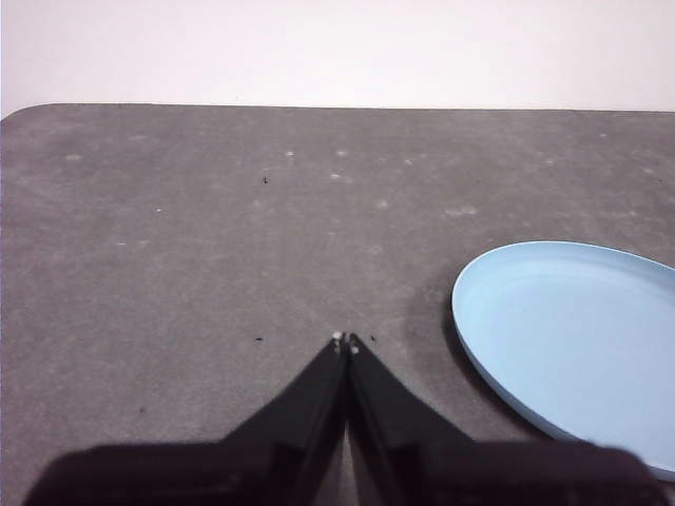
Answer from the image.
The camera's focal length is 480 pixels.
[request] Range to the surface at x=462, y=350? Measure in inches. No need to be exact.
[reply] Around 12in.
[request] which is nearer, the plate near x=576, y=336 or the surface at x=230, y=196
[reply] The plate near x=576, y=336.
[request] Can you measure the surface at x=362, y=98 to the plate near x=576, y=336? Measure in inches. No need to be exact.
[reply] Around 21in.
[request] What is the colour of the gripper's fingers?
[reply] Black or very dark grey
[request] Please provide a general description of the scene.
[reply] A light blue plate rests on the right side of a worn, grey-brown surface marked with small specks and pale patches. A plain, pale background is visible beyond the far edge of the surface. The dark fingers of a gripper extend into view from the bottom of the photo.
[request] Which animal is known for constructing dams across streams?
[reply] The beaver
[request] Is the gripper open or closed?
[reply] The gripper appears to be closed, as the tips of its fingers meet.
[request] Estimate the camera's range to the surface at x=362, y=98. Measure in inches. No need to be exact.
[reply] Around 29in.
